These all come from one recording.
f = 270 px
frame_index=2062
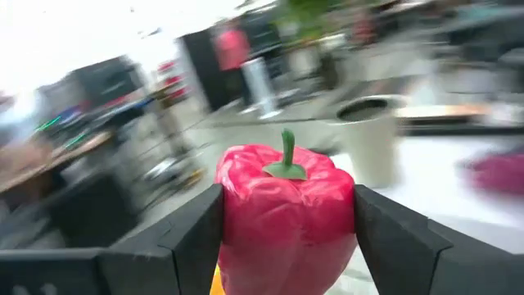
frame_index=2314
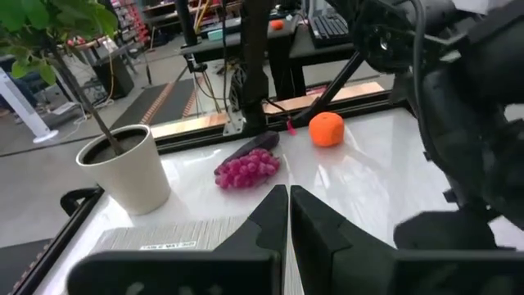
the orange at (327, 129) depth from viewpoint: 0.53 m.
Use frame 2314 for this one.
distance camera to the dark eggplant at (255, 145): 0.55 m.
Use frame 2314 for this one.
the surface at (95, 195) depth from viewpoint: 0.57 m.
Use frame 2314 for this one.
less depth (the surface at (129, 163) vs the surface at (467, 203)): The surface at (467, 203).
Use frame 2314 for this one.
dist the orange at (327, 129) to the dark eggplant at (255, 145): 0.15 m.
